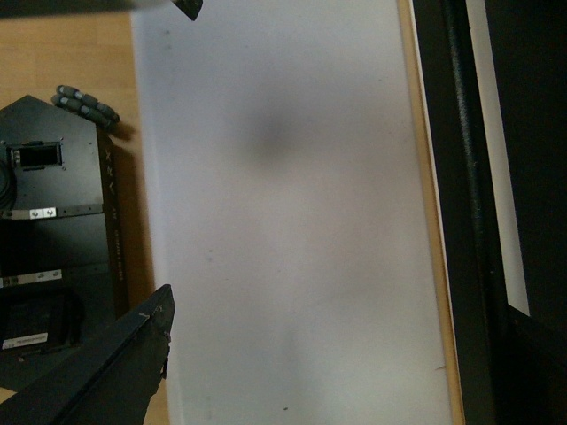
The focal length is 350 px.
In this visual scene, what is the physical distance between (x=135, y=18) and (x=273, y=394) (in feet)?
0.87

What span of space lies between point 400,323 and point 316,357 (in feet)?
0.21

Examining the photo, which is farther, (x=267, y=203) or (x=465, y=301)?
(x=267, y=203)

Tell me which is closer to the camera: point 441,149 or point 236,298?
point 441,149

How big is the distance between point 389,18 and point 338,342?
239 mm

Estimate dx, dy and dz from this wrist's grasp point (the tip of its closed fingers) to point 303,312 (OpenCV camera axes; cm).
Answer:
(0.5, 4.1, 13.4)

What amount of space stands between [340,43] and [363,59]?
0.02 meters

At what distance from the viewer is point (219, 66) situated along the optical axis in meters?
0.24

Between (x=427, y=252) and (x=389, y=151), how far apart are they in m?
0.08

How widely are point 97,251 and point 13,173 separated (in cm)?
26.1

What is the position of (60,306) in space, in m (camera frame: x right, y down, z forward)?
(-0.478, 0.194, 0.750)

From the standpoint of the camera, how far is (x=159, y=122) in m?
0.23

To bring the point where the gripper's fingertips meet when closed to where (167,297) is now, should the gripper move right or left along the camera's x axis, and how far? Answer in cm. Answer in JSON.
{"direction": "left", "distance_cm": 3.9}

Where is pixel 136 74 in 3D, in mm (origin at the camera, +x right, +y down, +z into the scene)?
(-98, -95, 234)

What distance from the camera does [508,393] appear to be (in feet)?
0.27

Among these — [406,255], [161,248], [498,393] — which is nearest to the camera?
[498,393]

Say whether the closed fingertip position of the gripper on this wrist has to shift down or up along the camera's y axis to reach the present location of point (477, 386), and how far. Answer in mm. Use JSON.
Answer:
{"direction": "down", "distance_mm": 20}

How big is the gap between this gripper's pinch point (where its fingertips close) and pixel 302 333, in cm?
14.4

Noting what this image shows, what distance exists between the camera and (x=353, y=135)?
0.25 m

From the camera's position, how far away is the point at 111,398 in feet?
0.23

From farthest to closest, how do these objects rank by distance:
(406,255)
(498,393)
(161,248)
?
(406,255) > (161,248) > (498,393)

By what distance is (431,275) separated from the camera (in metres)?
0.25

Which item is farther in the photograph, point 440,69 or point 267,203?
point 267,203

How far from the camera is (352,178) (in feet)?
0.81

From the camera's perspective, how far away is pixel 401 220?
251 millimetres

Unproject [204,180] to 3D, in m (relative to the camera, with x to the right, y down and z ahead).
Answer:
(-0.053, -0.024, 0.233)

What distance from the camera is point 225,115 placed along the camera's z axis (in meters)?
0.24
